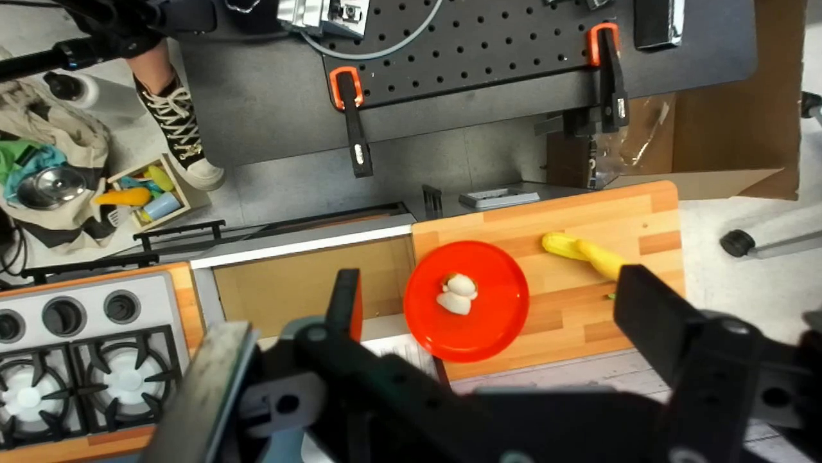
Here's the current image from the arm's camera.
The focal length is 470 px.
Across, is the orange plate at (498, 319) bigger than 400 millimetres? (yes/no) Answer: No
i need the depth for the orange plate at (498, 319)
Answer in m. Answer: 0.71
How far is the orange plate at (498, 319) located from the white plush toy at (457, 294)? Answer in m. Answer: 0.08
